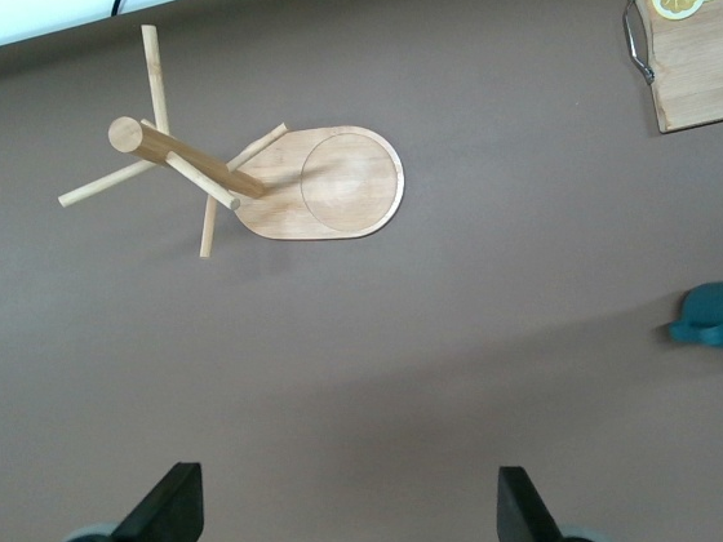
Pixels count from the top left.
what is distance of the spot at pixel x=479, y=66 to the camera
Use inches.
Depth: 23.8 inches.

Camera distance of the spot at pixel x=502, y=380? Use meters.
Estimated at 0.613 meters.

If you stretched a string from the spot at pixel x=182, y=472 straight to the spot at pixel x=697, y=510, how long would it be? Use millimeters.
I get 694 millimeters.

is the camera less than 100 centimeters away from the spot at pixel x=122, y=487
Yes

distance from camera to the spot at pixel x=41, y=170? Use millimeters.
666 millimeters.

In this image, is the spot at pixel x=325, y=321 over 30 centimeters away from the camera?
Yes

